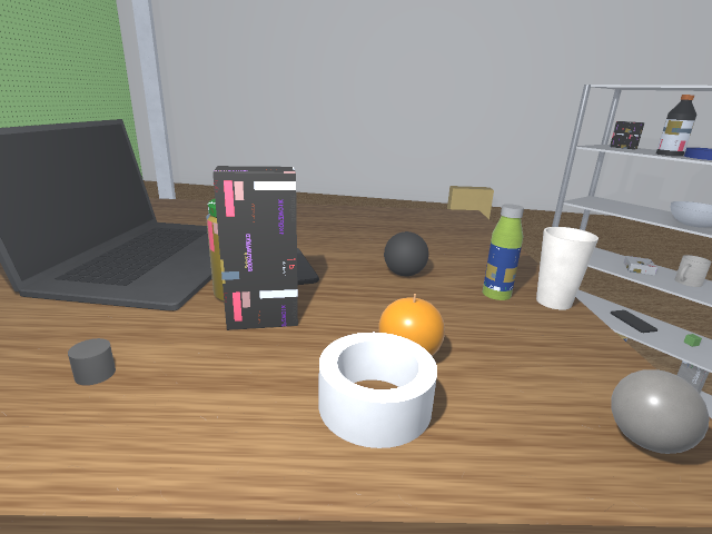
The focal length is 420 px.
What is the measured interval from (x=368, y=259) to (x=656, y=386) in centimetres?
49.1

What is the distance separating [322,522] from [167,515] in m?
0.11

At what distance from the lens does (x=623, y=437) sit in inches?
14.95

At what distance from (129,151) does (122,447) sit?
66.1cm

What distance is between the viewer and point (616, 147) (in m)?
1.39

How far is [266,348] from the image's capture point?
19.21 inches

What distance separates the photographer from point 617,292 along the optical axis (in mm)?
2153

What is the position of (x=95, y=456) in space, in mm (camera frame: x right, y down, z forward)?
(-210, 153, 337)

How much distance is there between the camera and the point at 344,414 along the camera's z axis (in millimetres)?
354

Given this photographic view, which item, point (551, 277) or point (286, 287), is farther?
point (551, 277)

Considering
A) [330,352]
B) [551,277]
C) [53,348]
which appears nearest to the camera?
[330,352]

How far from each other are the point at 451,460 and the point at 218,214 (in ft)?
1.12

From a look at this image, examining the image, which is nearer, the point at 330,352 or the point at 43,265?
the point at 330,352

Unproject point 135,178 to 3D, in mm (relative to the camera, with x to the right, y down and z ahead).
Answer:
(-441, -176, 834)

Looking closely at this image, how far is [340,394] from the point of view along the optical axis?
34.9cm

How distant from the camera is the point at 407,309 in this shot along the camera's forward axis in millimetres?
451

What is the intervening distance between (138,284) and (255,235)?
0.794 feet

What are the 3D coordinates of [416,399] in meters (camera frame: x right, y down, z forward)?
(0.051, 0.111, 0.349)

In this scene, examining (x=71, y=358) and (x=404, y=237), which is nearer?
(x=71, y=358)

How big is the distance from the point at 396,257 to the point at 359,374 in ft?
0.88

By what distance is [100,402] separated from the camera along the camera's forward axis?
1.295ft

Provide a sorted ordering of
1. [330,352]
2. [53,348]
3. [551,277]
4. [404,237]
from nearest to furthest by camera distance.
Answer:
[330,352] < [53,348] < [551,277] < [404,237]

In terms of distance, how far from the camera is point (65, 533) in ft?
0.98
